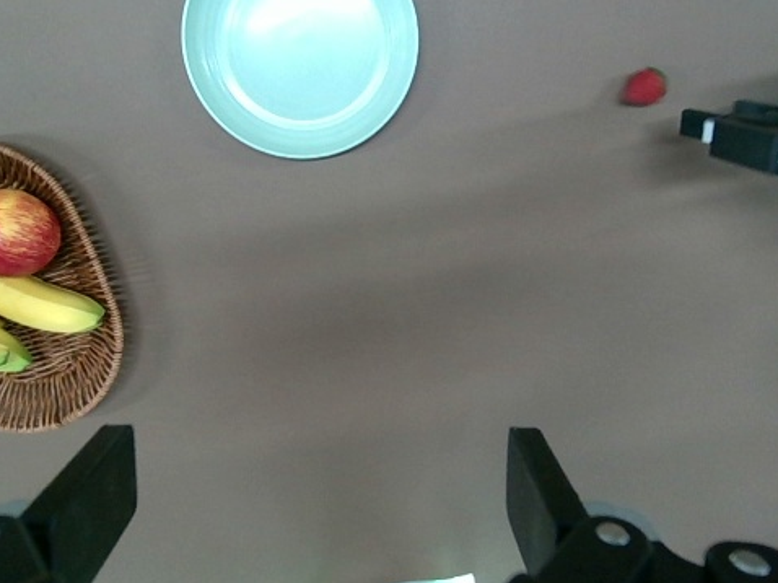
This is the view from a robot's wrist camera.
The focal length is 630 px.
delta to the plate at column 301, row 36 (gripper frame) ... Left 4.3 centimetres; up 17.1 centimetres; forward 39.5 centimetres
